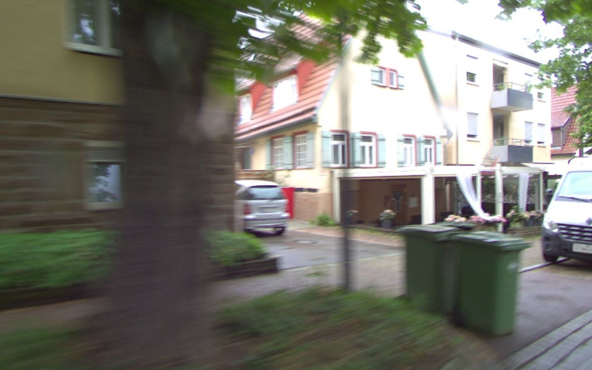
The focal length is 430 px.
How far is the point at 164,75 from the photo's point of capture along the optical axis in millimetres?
2545

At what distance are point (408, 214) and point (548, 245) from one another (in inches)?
346

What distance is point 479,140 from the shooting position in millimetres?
23044

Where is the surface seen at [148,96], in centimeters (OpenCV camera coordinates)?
(-89, -51, 257)

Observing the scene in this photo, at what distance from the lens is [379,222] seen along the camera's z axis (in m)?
15.1

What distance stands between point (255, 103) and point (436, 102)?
8479mm

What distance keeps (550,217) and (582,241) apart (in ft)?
2.70

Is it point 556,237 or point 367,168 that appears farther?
point 367,168

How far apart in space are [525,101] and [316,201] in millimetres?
14805

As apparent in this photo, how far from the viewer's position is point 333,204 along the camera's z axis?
16.3m

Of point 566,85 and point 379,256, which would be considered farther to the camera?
point 566,85

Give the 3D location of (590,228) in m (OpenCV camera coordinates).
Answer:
(6.00, 0.87, 9.16)

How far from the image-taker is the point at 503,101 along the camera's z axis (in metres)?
23.5

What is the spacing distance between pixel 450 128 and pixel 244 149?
979cm

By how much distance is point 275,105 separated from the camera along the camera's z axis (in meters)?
19.2

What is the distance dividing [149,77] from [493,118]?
1059 inches

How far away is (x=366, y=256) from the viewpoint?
961cm

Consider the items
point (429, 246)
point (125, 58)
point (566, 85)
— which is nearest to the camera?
point (125, 58)

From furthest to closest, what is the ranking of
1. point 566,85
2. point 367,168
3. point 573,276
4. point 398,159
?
point 398,159
point 566,85
point 367,168
point 573,276

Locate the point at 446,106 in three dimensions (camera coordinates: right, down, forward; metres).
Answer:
(7.41, -3.71, 21.79)

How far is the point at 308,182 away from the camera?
54.6 feet

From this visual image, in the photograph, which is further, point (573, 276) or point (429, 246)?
point (573, 276)

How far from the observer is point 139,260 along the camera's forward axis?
5.96 metres
